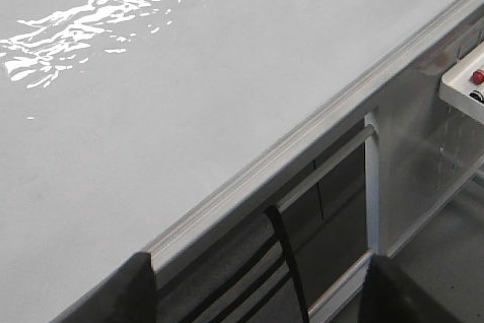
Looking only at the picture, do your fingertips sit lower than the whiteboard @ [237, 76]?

yes

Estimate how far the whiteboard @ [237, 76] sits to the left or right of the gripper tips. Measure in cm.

1.1 centimetres left

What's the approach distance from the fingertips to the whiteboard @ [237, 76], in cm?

24.1 centimetres

